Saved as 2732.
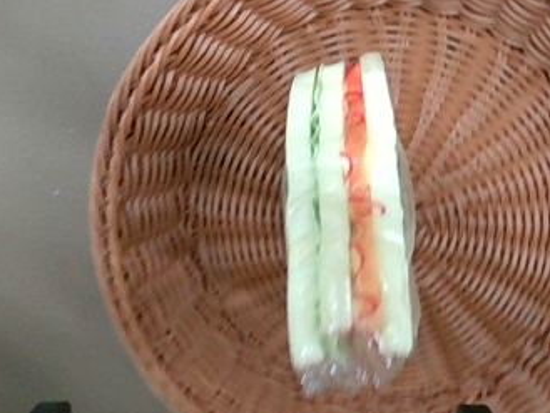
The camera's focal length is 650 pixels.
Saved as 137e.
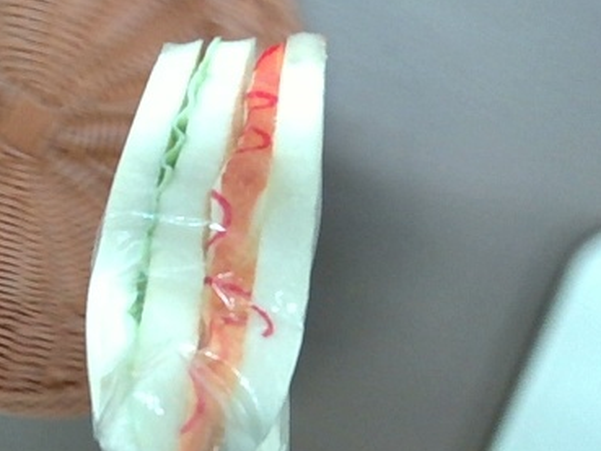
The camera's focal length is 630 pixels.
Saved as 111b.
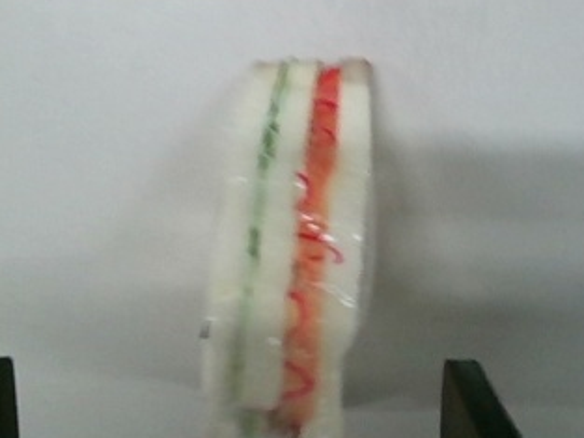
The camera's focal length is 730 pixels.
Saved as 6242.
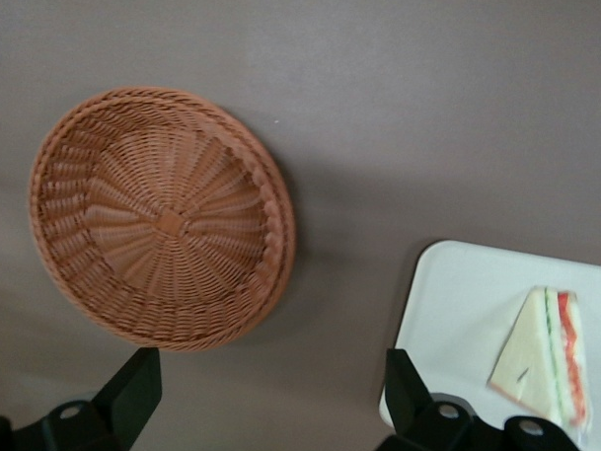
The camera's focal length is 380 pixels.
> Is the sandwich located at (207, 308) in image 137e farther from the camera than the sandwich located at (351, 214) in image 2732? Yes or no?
No
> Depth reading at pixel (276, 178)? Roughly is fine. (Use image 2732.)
347 millimeters
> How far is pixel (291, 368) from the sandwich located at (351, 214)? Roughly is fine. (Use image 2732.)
145 millimeters
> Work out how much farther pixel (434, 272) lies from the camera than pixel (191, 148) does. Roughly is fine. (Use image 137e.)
188 millimeters
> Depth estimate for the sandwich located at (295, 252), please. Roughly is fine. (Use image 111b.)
240 millimeters
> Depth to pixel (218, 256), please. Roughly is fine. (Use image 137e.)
139 millimeters
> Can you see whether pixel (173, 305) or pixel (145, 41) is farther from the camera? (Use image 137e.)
Pixel (145, 41)
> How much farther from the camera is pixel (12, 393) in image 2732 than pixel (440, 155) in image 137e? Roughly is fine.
96 millimeters
